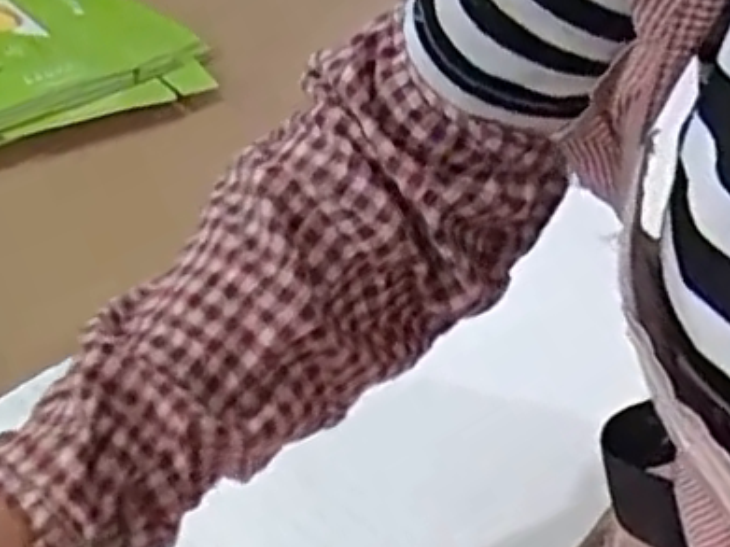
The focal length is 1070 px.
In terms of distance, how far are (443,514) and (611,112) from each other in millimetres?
335

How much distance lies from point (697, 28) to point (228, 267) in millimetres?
179

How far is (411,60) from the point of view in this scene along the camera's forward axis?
0.39 meters

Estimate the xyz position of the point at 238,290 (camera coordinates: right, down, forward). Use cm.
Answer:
(-4.5, 0.6, 37.9)

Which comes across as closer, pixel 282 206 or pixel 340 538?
pixel 282 206

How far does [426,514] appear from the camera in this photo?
2.001 feet

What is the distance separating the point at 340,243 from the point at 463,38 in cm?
8.5

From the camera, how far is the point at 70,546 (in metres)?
0.33

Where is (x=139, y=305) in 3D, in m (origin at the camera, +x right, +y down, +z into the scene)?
(-0.086, 0.012, 0.401)

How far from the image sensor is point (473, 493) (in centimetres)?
62.1

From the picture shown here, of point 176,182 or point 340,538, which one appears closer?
point 340,538

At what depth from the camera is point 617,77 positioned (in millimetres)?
325

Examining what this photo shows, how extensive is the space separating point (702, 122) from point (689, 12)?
0.03 meters

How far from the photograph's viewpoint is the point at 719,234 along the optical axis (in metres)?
0.26

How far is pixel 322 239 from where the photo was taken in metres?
0.39

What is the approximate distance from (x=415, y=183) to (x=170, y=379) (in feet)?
0.37

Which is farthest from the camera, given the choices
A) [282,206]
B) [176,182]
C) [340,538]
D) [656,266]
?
[176,182]

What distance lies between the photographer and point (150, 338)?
0.37 meters

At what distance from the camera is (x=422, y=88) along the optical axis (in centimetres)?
39.1

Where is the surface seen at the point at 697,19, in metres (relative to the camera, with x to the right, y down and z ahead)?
(0.080, -0.062, 0.271)

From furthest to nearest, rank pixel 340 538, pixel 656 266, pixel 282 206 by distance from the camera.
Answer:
pixel 340 538 → pixel 282 206 → pixel 656 266

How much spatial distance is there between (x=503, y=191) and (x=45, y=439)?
0.19 m
